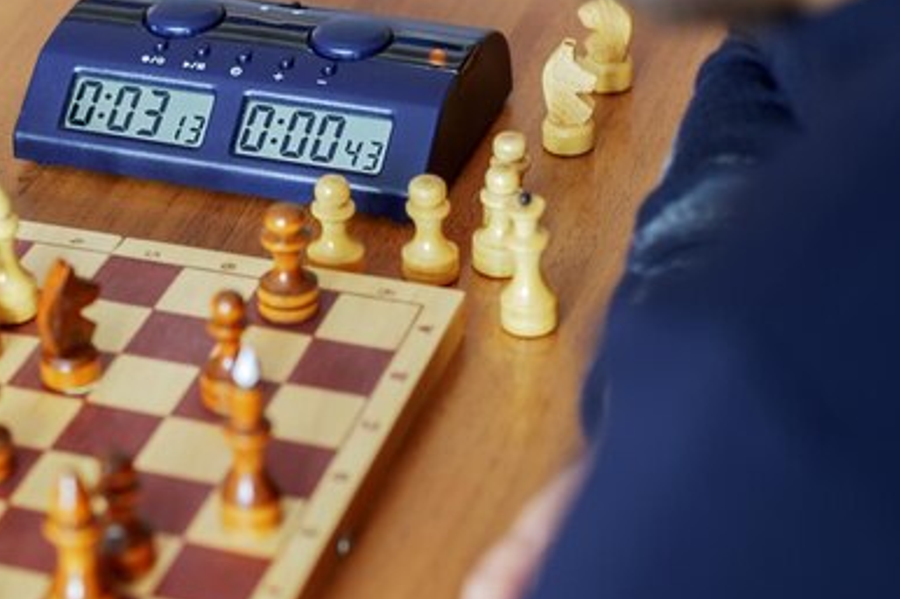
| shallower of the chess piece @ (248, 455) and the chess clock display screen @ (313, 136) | chess piece |
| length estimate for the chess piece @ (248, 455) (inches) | 2.3 |
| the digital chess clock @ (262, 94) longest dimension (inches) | 7.1 |
